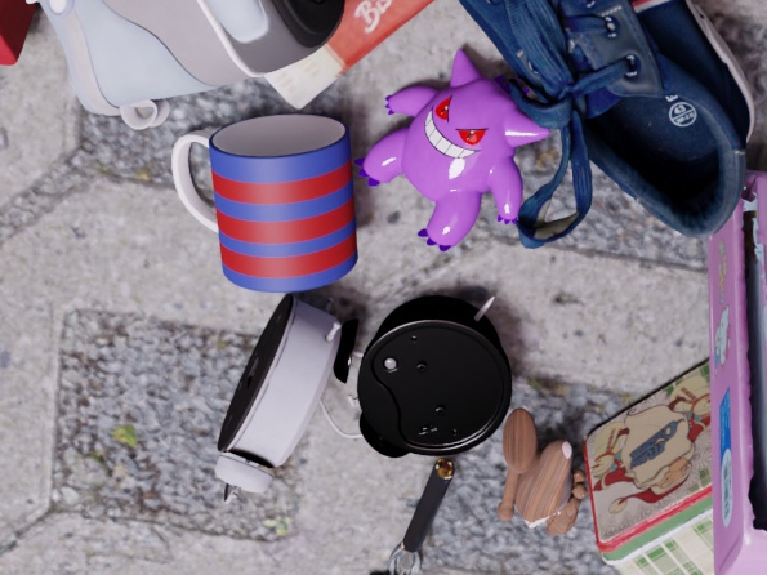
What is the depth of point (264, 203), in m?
0.613
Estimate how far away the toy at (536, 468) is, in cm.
70.0
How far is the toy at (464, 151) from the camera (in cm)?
64.0
